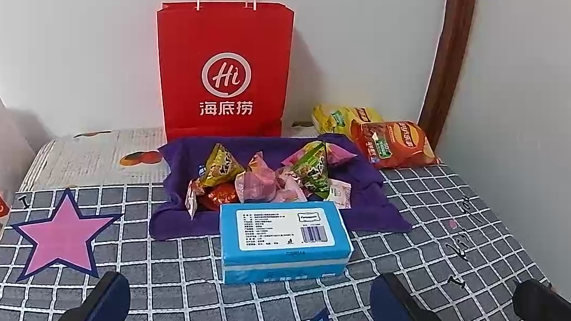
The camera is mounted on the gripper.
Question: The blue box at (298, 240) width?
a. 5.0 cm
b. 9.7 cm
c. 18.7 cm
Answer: b. 9.7 cm

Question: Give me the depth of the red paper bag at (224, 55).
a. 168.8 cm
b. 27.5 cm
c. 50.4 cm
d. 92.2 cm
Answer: c. 50.4 cm

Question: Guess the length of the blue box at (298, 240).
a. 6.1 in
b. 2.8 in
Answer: a. 6.1 in

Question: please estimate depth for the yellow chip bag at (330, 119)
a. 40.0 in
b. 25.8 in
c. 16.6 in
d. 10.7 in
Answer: b. 25.8 in

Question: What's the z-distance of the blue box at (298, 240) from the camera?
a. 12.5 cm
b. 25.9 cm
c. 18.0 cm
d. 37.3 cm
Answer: d. 37.3 cm

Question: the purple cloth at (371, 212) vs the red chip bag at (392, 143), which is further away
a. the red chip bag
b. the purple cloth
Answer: a. the red chip bag

